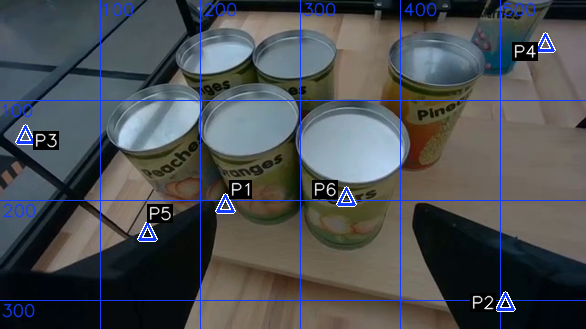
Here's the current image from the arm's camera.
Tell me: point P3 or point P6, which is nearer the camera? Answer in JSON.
{"answer": "point P6"}
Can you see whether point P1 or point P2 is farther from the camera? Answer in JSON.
{"answer": "point P1"}
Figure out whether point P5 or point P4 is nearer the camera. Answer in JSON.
{"answer": "point P5"}
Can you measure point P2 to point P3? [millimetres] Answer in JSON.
{"answer_mm": 2368}
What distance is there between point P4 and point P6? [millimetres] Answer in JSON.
{"answer_mm": 496}
